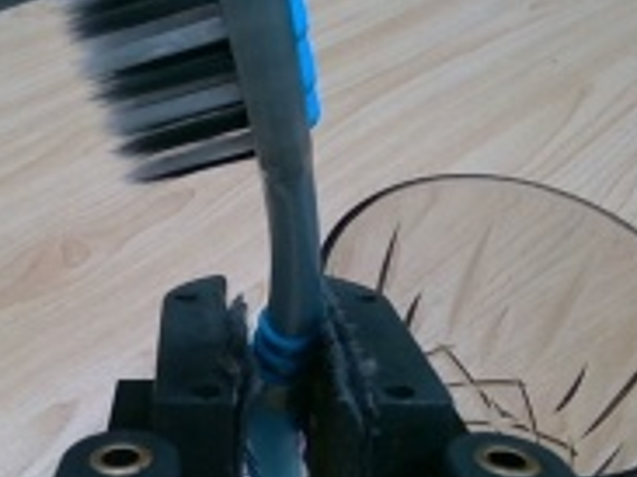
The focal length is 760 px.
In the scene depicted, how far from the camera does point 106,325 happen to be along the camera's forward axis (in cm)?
26.1

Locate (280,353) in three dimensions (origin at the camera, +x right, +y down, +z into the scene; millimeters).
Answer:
(-5, 14, 95)

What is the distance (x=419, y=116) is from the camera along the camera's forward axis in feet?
1.215

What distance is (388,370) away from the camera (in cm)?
8.4

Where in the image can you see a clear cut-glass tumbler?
(537, 339)

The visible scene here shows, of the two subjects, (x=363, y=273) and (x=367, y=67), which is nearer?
(x=363, y=273)

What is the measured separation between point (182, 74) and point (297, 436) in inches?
2.05

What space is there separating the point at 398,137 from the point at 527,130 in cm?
6.1

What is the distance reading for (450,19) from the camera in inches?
17.16

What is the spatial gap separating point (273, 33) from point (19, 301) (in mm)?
222

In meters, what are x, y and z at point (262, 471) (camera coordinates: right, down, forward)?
(-0.008, 0.032, 0.103)

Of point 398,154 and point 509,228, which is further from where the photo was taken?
point 398,154

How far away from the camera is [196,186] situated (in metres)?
0.318

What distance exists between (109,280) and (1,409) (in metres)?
0.065

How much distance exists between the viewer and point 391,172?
0.340 metres

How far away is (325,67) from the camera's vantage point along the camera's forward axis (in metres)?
0.391

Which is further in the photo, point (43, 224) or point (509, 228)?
point (43, 224)

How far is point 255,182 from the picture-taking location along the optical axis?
325 mm
